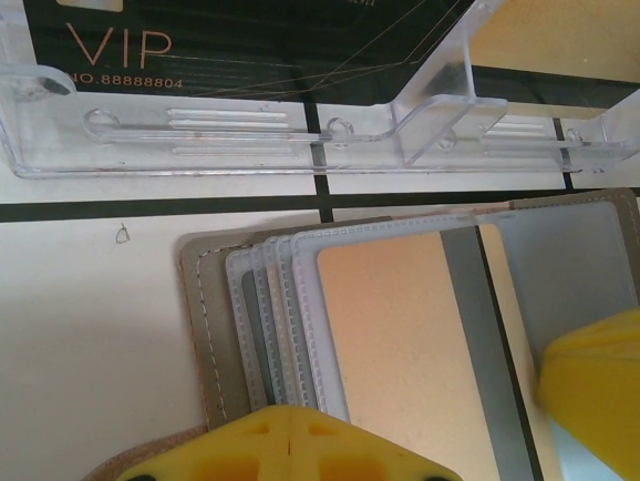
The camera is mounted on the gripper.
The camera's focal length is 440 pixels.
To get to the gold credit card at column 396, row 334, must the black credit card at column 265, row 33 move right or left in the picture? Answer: right
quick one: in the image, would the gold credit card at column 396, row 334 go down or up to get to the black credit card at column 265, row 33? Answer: up
